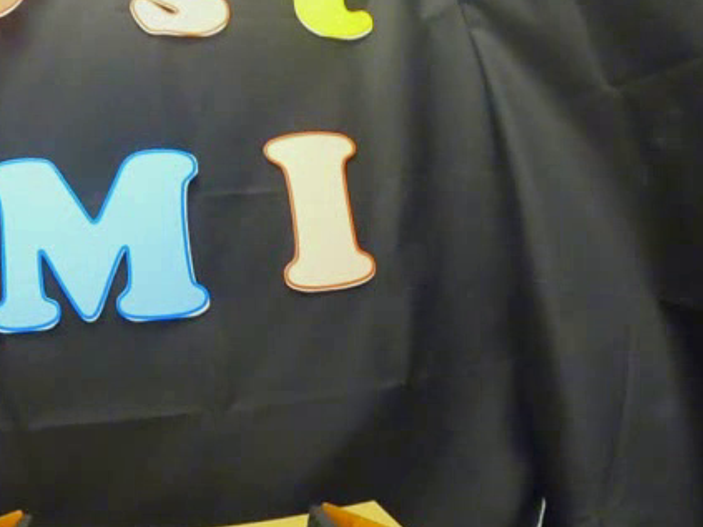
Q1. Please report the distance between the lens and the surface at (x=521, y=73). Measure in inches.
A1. 38.7 in.

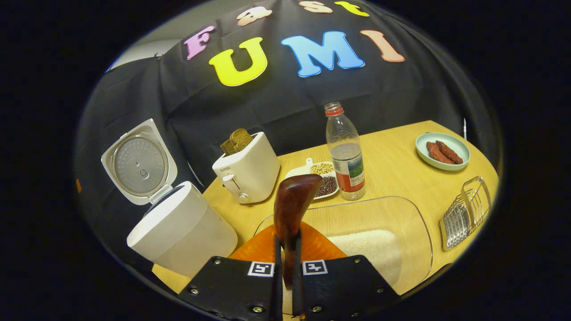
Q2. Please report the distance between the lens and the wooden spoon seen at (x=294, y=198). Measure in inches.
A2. 3.3 in.

